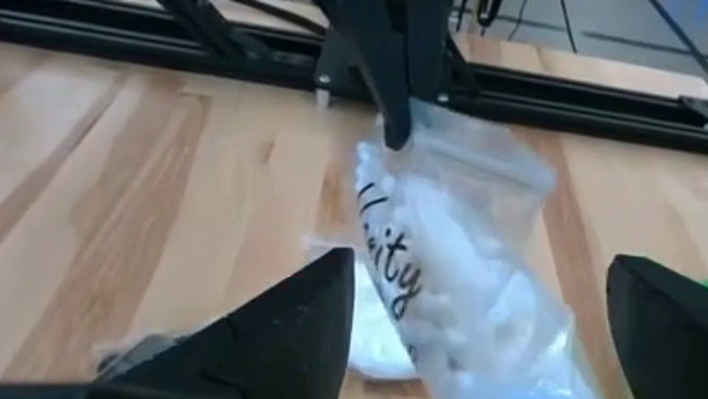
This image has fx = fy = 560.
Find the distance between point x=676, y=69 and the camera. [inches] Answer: 100.2 in
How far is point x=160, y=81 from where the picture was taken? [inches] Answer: 19.9 in
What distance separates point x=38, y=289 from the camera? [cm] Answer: 34.0 cm
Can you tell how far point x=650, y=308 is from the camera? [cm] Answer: 8.3 cm
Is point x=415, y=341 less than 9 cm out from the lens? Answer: nope
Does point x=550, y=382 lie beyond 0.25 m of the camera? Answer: nope
